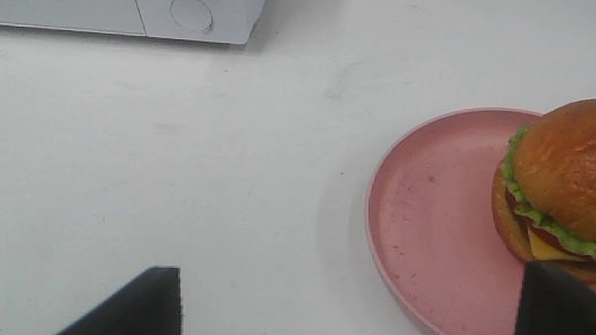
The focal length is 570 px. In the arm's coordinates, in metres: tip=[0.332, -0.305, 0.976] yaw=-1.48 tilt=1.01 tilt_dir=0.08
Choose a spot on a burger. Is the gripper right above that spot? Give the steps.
Burger: at (594, 191)
Where the gripper would land: below the image
Error right in the image ≈ 0.152 m
Error up in the image ≈ 0.142 m
Image right, in the arm's axes = (cos(yaw), sin(yaw)) = (cos(-1.48), sin(-1.48)) = (0.091, -0.996)
Image up, in the arm's axes = (-sin(yaw), cos(yaw)) = (0.996, 0.091)
Move = error right × image right + error up × image up = 0.152 × (0.091, -0.996) + 0.142 × (0.996, 0.091) = (0.155, -0.138) m
Target = tip + move = (0.332, -0.305) + (0.155, -0.138) = (0.487, -0.443) m
Distance to move = √(0.155² + (-0.138)²) = 0.208 m
Lined up (within 0.02 m)? 0.208 ≥ 0.02, so no
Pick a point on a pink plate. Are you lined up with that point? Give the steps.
Pink plate: at (436, 237)
Where the gripper would land: below the image
Error right in the image ≈ 0.073 m
Error up in the image ≈ 0.153 m
Image right, in the arm's axes = (cos(yaw), sin(yaw)) = (cos(-1.48), sin(-1.48)) = (0.091, -0.996)
Image up, in the arm's axes = (-sin(yaw), cos(yaw)) = (0.996, 0.091)
Move = error right × image right + error up × image up = 0.073 × (0.091, -0.996) + 0.153 × (0.996, 0.091) = (0.159, -0.059) m
Target = tip + move = (0.332, -0.305) + (0.159, -0.059) = (0.491, -0.364) m
Distance to move = √(0.159² + (-0.059)²) = 0.170 m
Lined up (within 0.02 m)? 0.170 ≥ 0.02, so no
